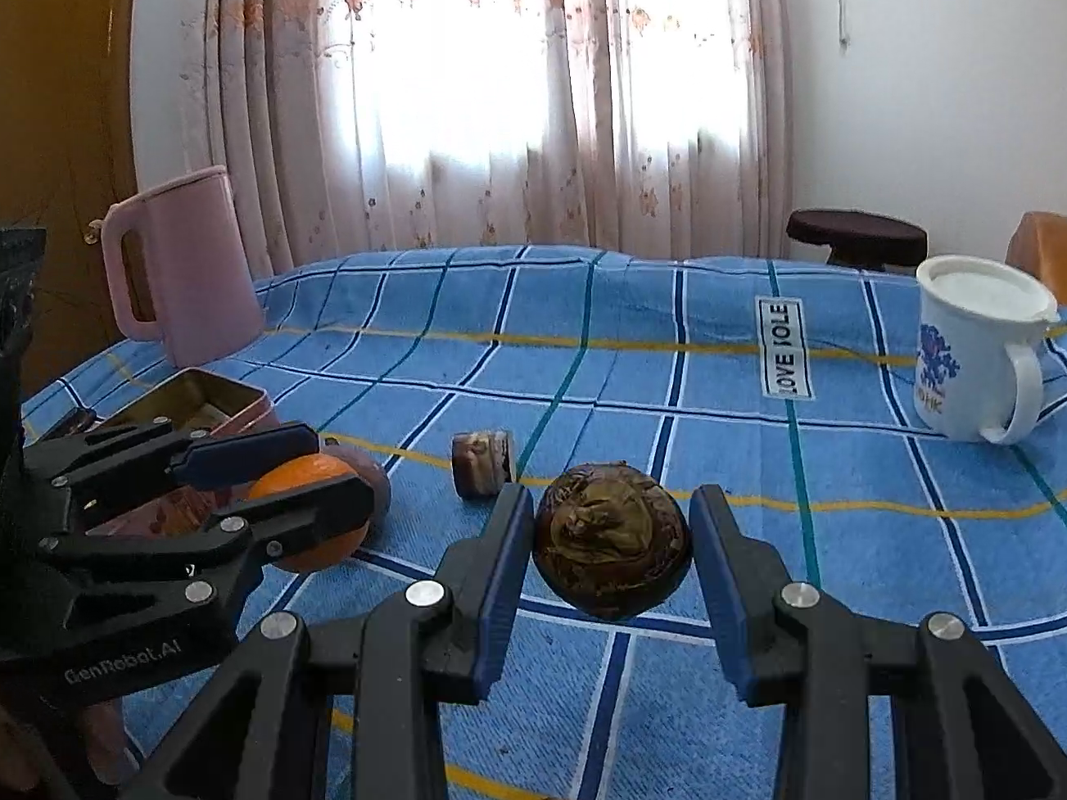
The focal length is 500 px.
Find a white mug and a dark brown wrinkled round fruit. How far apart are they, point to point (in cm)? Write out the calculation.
White mug: at (974, 353), depth ≈ 23.3 cm
Dark brown wrinkled round fruit: at (612, 545), depth ≈ 10.8 cm
Gap across the image ≈ 21.5 cm
Depth gap = 23.3 - 10.8 = 12.5 cm
Straight-line distance = √(gap across the image² + depth gap²) = √(21.5² + 12.5²) = 24.9 cm
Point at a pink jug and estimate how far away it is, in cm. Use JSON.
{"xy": [180, 266], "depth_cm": 39.8}
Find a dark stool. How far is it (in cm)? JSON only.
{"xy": [856, 235], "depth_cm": 173.3}
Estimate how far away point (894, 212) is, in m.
2.020
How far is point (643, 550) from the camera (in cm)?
10.8
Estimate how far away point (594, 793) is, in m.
0.113
